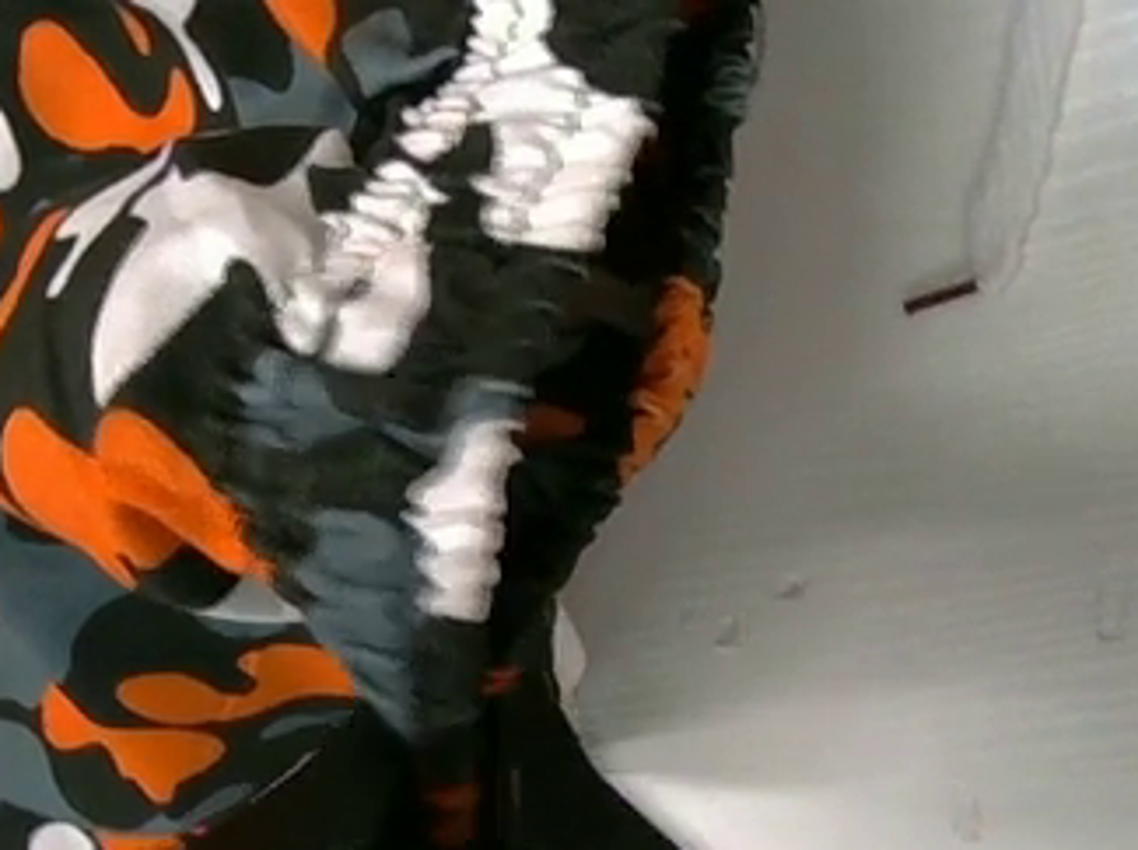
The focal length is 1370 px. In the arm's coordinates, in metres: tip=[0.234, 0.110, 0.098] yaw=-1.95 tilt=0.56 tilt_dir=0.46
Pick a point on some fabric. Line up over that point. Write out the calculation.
Fabric: pixel (68, 162)
Where the gripper would land: (722, 381)
Error right in the picture ≈ -0.104 m
Error up in the picture ≈ 0.029 m
Picture right, in the arm's axes = (cos(yaw), sin(yaw)) = (cos(-1.95), sin(-1.95)) = (-0.370, -0.929)
Picture up, in the arm's axes = (-sin(yaw), cos(yaw)) = (0.929, -0.370)
Move = error right * picture right + error up * picture up = -0.104 * (-0.370, -0.929) + 0.029 * (0.929, -0.370) = (0.065, 0.086) m
Target = tip + move = (0.234, 0.110) + (0.065, 0.086) = (0.299, 0.196) m
Length of the move = sqrt(0.065^2 + 0.086^2) = 0.108 m
Lined up before the move (within 0.02 m)? 0.108 >= 0.02, so no
